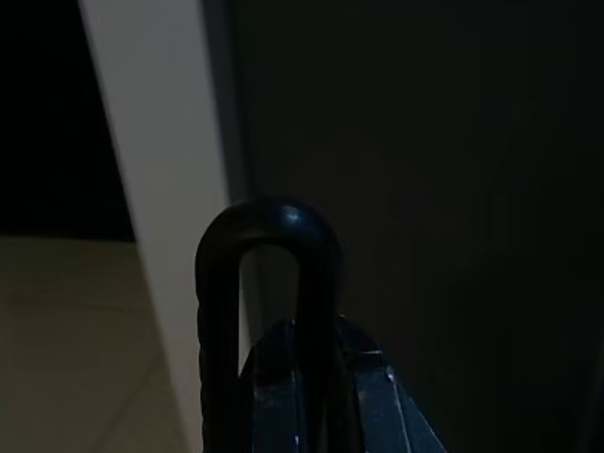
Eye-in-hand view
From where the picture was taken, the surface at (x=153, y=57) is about 0.686 meters away.
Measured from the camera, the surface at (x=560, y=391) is 0.842 meters away.
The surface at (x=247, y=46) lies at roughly 0.731 meters from the camera.
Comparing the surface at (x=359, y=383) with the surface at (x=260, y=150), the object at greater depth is the surface at (x=260, y=150).
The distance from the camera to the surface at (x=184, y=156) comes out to 0.733 meters.
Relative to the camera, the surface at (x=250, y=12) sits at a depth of 0.714 meters.
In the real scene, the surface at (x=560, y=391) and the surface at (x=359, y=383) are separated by 0.861 meters, point to point.
